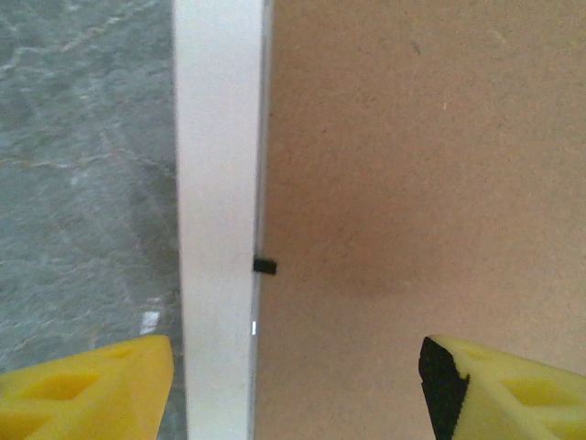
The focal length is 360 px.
How far laterally do the gripper fingers have to travel to be aligned with the backing board at column 421, row 165?

1.6 inches to the right.

Depth reading at the backing board at column 421, row 165?

4.4 inches.

In the camera on the hand, the backing board at column 421, row 165 is how much up or down from the gripper center line?

1.5 inches up.

